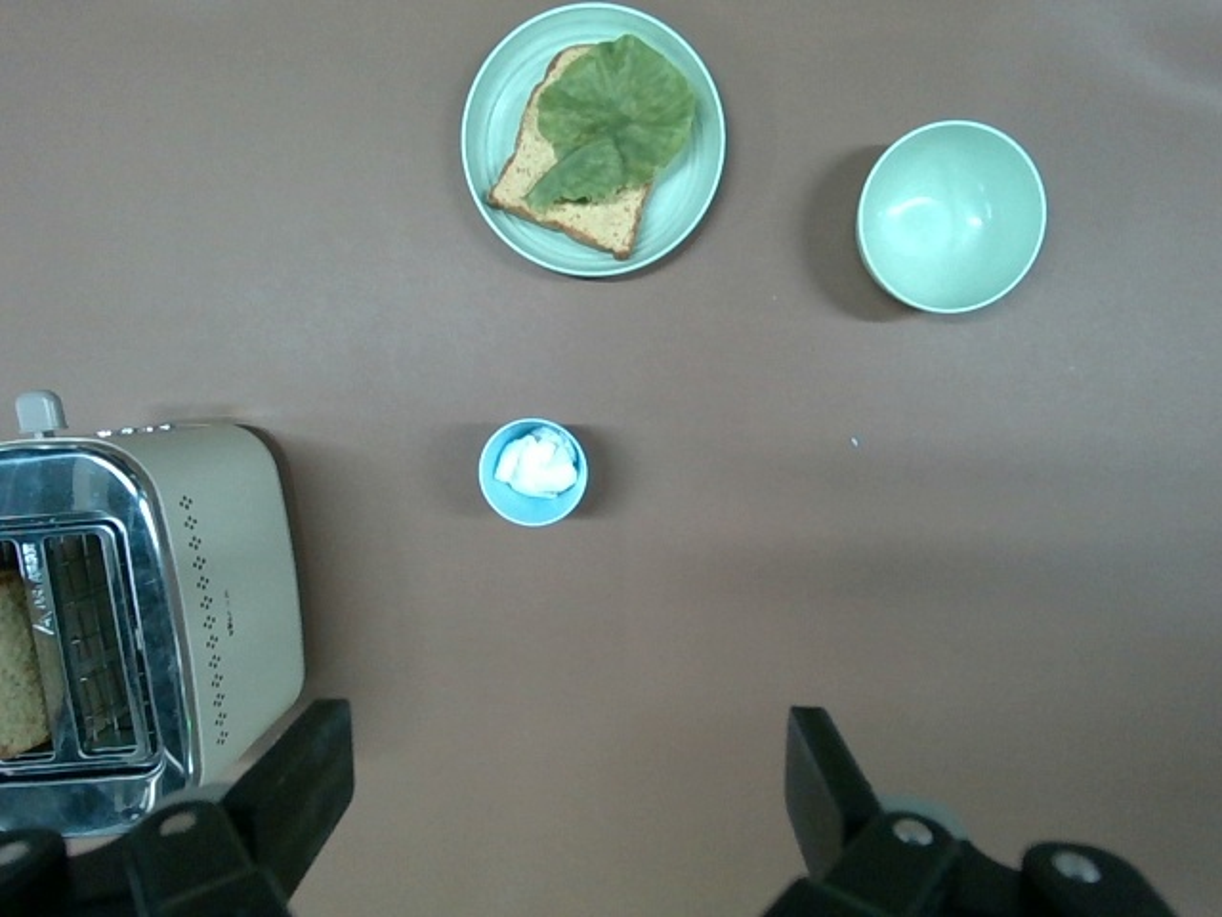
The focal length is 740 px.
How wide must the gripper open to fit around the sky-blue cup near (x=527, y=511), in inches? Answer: 3.2
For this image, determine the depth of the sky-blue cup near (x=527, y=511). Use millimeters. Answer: 559
